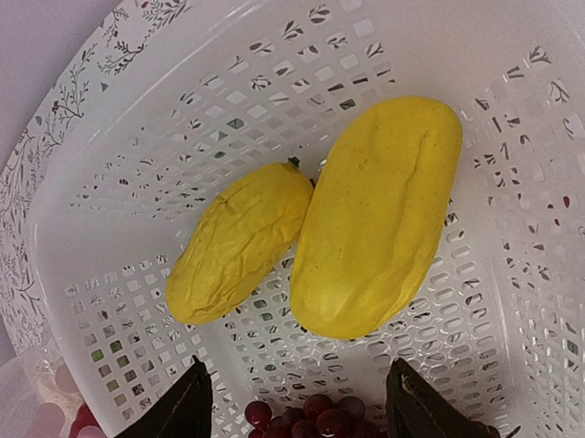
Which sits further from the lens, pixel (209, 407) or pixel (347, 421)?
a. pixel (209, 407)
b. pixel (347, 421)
b. pixel (347, 421)
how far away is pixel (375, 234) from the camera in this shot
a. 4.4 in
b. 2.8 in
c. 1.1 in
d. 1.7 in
a. 4.4 in
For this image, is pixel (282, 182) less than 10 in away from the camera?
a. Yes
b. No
a. Yes
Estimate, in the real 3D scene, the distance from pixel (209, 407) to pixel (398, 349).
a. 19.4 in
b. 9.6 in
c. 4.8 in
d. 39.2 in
c. 4.8 in
